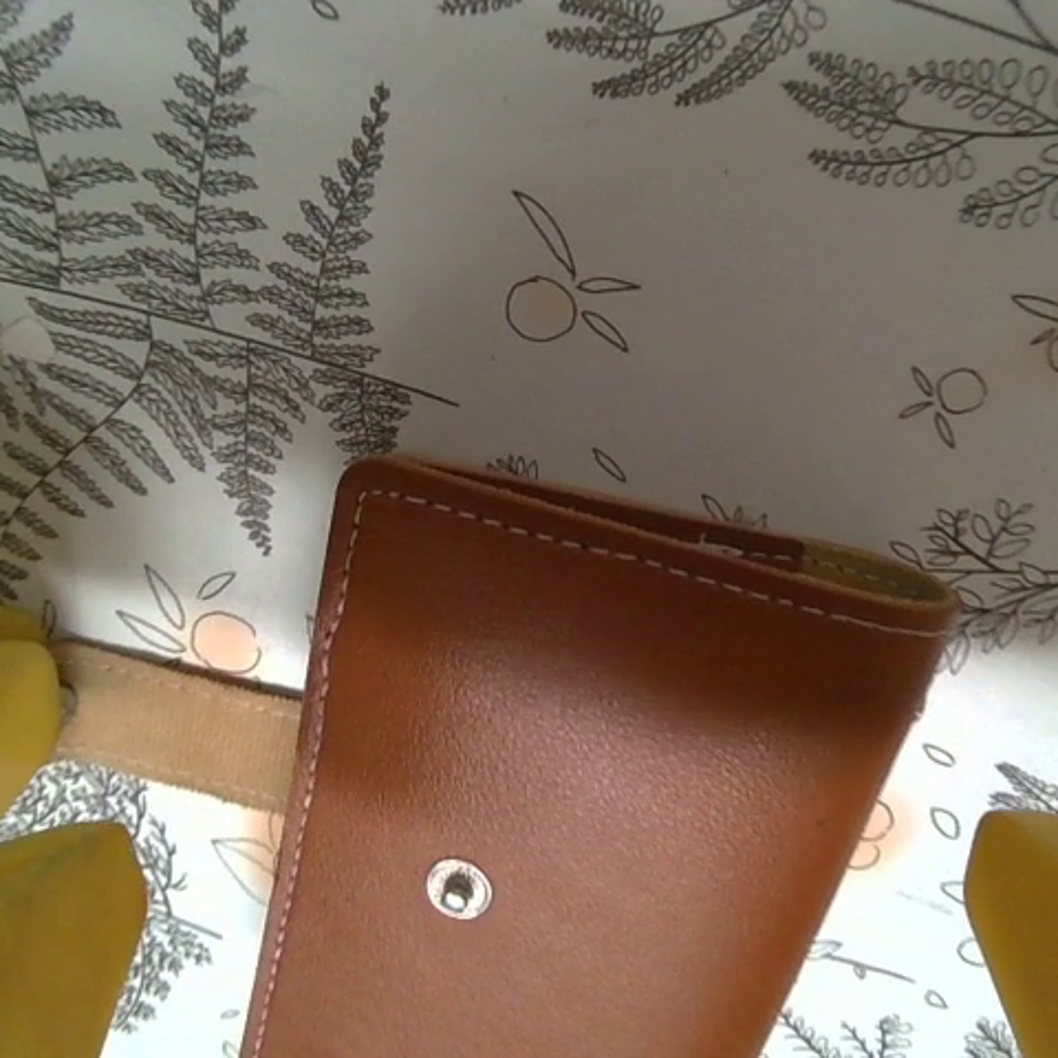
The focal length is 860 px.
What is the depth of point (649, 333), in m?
0.105
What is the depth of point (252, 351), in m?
0.111
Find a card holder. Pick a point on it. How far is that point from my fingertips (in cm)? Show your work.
Where the fingertips would meet: pixel (555, 856), depth ~ 9.3 cm
Card holder: pixel (605, 726), depth ~ 10.2 cm
Ahead = object depth - fingertip depth = 10.2 - 9.3 = 0.9 cm
Right of the fingertips ~ 0.6 cm
Down from the fingertips ~ -1.2 cm
Distance = sqrt(ahead**2 + right**2 + down**2) = sqrt(0.9**2 + 0.6**2 + (-1.2)**2) = 1.6 cm
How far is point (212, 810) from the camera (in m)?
0.138
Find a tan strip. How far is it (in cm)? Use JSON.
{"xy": [157, 721], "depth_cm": 13.1}
